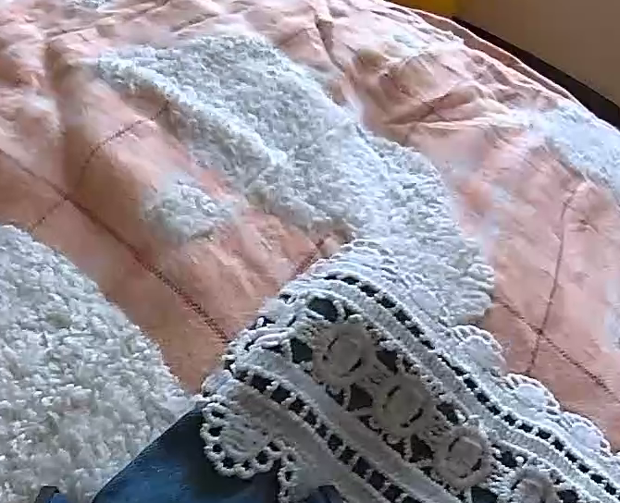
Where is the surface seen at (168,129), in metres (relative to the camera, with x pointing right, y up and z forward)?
(-0.047, 0.043, 0.190)

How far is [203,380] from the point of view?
0.13m

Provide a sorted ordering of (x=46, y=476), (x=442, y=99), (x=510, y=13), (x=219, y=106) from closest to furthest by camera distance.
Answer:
(x=46, y=476)
(x=219, y=106)
(x=442, y=99)
(x=510, y=13)

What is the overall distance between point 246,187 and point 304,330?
75 millimetres

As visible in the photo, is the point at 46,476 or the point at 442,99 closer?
the point at 46,476

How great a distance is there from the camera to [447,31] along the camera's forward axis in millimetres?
330

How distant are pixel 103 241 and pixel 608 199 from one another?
212mm

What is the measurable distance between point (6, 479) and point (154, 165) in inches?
4.18

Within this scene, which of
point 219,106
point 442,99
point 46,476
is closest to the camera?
point 46,476

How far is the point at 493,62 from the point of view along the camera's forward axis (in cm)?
31.0

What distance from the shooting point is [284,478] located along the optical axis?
4.05 inches

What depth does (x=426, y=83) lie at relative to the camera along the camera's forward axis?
0.860ft

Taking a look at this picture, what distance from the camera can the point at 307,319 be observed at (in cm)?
11.8

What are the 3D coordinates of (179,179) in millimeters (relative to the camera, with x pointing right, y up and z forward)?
(-40, 23, 173)

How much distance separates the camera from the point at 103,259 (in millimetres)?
152

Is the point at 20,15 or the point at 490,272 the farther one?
the point at 20,15

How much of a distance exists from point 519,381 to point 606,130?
0.22 metres

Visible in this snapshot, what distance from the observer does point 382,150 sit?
21.8cm

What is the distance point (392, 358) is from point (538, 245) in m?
0.11

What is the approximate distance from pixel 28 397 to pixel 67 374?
0.036 feet

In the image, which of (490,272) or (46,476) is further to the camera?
(490,272)

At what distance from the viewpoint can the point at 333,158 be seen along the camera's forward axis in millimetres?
201

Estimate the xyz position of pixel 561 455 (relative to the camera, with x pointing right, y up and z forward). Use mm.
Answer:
(62, -44, 120)
